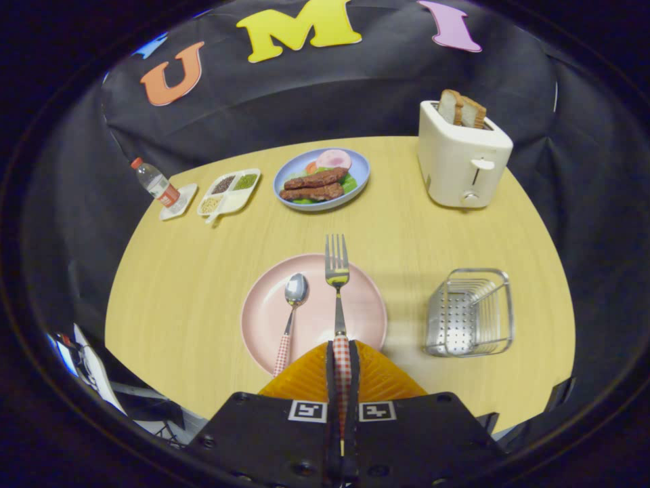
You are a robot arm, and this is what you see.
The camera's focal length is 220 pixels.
Say the depth of the round wooden table at (181, 285). In inches, please. -> 14.4
Measure the straight-line distance from the white toaster at (462, 163) to the spot at (521, 210). In inches, please. -> 9.0
what is distance of the spoon at (294, 298) to the camera
In inches, please. -> 11.6
Taking depth into account, what's the distance between the spoon at (294, 298) and the spot at (354, 144) in inches? -> 19.1
Need depth of the divided snack tray at (229, 192) from the camera. In inches, please. -> 18.9
Give the depth of the white toaster at (462, 163) relative to the camera. In inches, please. -> 10.0
